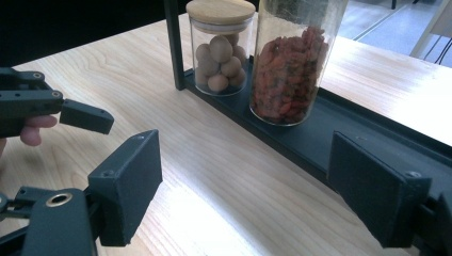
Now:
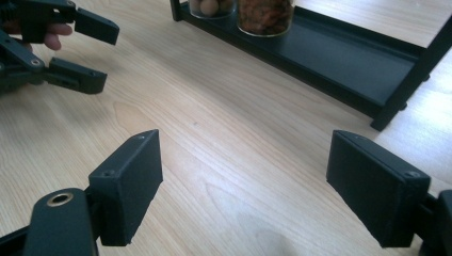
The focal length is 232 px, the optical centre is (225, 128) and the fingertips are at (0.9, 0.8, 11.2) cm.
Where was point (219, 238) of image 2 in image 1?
out of view
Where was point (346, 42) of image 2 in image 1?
[377, 136]
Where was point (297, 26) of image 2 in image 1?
[318, 110]
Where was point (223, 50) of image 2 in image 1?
[234, 136]
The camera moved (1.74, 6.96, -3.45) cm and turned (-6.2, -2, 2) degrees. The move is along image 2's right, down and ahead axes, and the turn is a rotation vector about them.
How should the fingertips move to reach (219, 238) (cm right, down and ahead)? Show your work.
Same point in image 1: out of view, so can't triangulate
Depth ~ 12.7 cm
Right of the camera = (x - centre x) * depth / focal length = (219 - 225) * 12.7 / 232 = -0.3 cm
Down from the camera = (y - centre y) * depth / focal length = (238 - 128) * 12.7 / 232 = 6.0 cm
From the fingertips = (right, down, depth) - fingertips = (-0.3, 6.0, 12.7) - (0.9, 0.8, 11.2) = (-1.2, 5.2, 1.5) cm
Would the fingertips close on that exact spot? no
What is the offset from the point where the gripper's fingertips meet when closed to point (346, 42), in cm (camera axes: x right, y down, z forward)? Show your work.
Same point in image 1: (377, 136)
Lens distortion: small
With the camera's turn undone = (377, 136) rotated by (6.2, 2, -2) degrees = (389, 105)
Disparity in y = 105 - 42 = 63 px
Pixels from centre = 105 - 128 = -23 px
Depth = (focal length * move down - pixels from centre * move ahead) / disparity = (232 * 6.96 - (-23) * (-3.45)) / 63 = (1614.72 - 79.35) / 63 = 1535.37 / 63 = 24.4 cm
Right of the camera ~ 13.0 cm
Down from the camera ~ -9.2 cm
From the fingertips = (right, down, depth) - fingertips = (13.0, -9.2, 24.4) - (0.9, 0.8, 11.2) = (12.1, -10.0, 13.2) cm
Would the fingertips close on that exact spot? no
